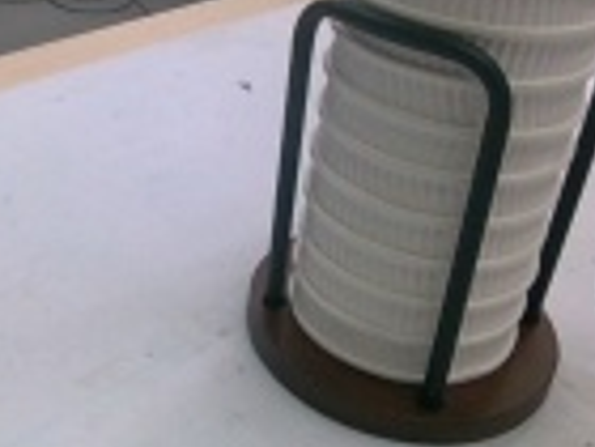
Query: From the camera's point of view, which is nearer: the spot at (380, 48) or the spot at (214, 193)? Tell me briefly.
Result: Should be the spot at (380, 48).
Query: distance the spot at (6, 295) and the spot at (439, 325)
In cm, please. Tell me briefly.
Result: Estimated: 15.4 centimetres.
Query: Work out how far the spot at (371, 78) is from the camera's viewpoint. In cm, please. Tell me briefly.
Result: Close to 26.1 centimetres.
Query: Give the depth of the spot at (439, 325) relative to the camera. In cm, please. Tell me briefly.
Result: Its depth is about 28.4 centimetres.
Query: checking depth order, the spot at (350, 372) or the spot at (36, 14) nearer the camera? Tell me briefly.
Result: The spot at (350, 372) is closer to the camera.
